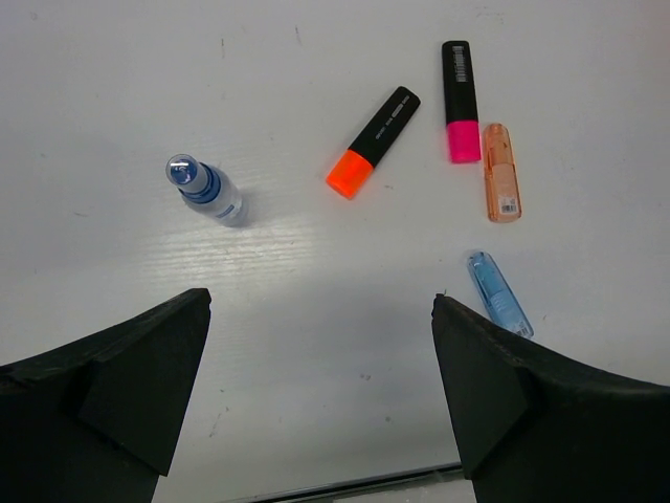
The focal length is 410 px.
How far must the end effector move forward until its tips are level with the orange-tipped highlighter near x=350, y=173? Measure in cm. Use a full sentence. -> Along the tool axis, the orange-tipped highlighter near x=350, y=173 sits beyond the tool tip by 18.0 cm.
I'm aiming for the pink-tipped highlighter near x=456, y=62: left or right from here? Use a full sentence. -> Relative to the end effector, the pink-tipped highlighter near x=456, y=62 falls on the right.
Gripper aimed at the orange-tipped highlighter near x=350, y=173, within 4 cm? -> No
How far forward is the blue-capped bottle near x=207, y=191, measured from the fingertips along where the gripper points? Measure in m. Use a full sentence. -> The forward offset of the blue-capped bottle near x=207, y=191 from the gripper's fingertips along the gripper's pointing direction is 0.095 m.
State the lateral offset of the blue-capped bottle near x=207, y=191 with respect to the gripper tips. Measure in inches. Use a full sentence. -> The sideways correction needed to align the end effector with the blue-capped bottle near x=207, y=191 is 2.7 in to the left.
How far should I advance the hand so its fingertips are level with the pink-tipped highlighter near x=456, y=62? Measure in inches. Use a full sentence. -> Projected onto the approach axis, the distance from the fingertips to the pink-tipped highlighter near x=456, y=62 comes to 10.4 in.
